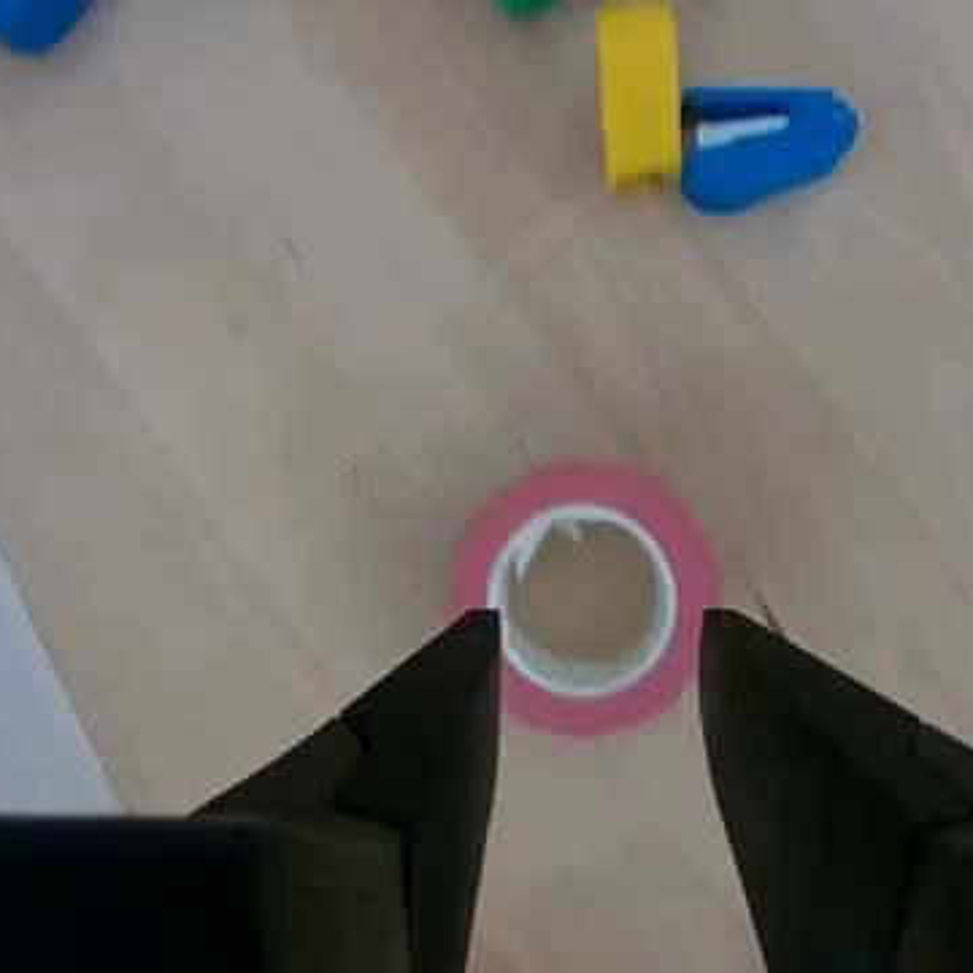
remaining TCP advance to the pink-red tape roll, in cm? Roughly 9.0 cm ahead of the tips.
